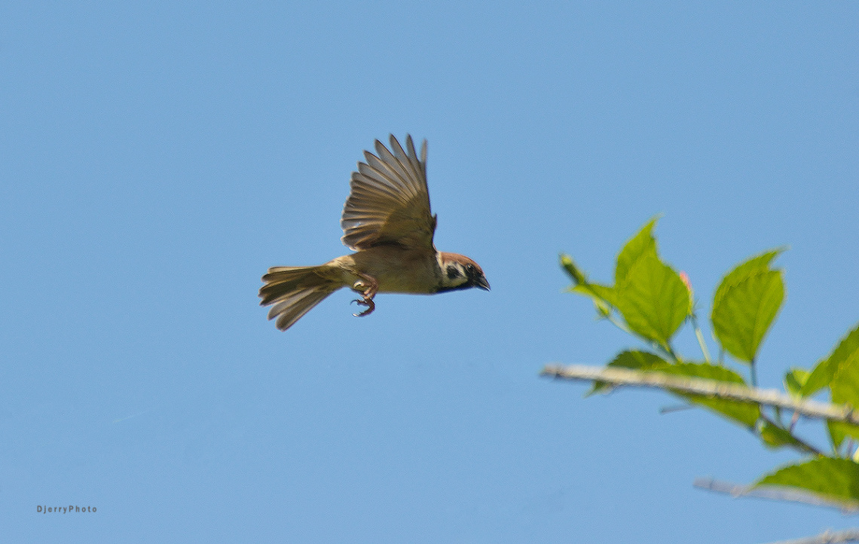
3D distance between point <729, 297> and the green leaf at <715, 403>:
2.5 inches.
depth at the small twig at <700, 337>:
29.7 inches.
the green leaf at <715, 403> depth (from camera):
27.9 inches.
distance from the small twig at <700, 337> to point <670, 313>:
1.4 inches.
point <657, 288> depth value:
28.7 inches.
